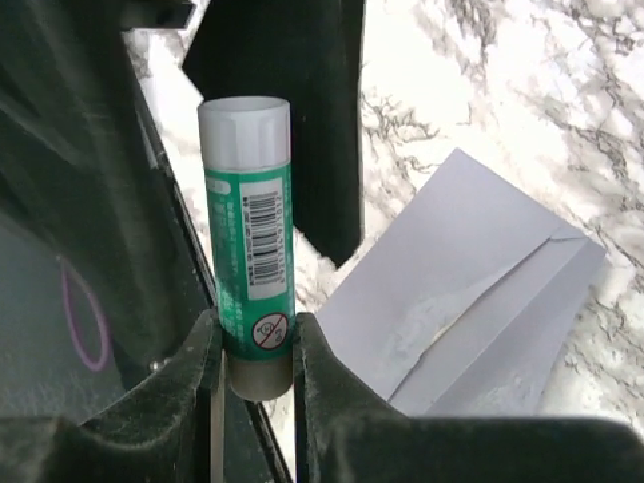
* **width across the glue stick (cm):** 1.8
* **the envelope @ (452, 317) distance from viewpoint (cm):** 35.7
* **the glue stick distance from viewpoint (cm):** 10.4
